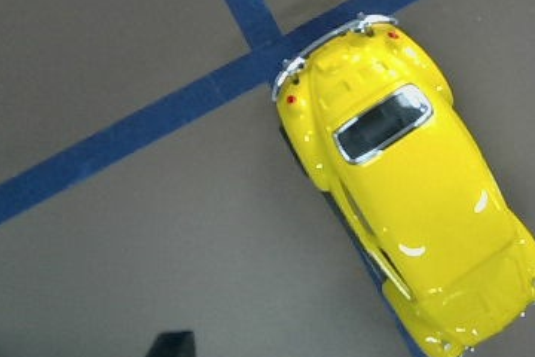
### Estimate the gripper-frame move that brings the fingertips to the car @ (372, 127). Roughly is fine. Don't use digits.
six millimetres to the left, forty-seven millimetres up, twenty-two millimetres forward

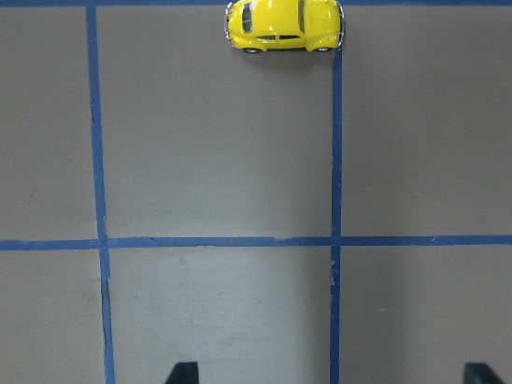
### Estimate the gripper-frame move that brings the fingertips to the car. Roughly is fine. Don't use digits.
twenty-nine millimetres to the left, two hundred seven millimetres up, two hundred fifty-nine millimetres forward

